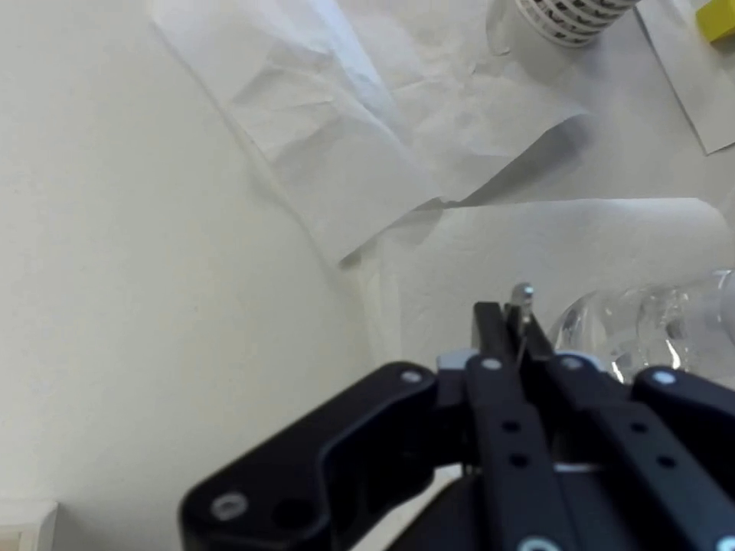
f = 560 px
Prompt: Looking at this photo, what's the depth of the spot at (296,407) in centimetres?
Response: About 26.2 cm.

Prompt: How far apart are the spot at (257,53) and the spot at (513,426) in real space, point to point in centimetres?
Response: About 23.8 cm.

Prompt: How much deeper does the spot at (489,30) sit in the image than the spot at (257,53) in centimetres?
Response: About 9.2 cm.

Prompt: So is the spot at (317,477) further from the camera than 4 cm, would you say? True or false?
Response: True.

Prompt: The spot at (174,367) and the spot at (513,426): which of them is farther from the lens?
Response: The spot at (174,367).

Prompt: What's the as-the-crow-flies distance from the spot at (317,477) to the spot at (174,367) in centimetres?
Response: About 17.1 cm.

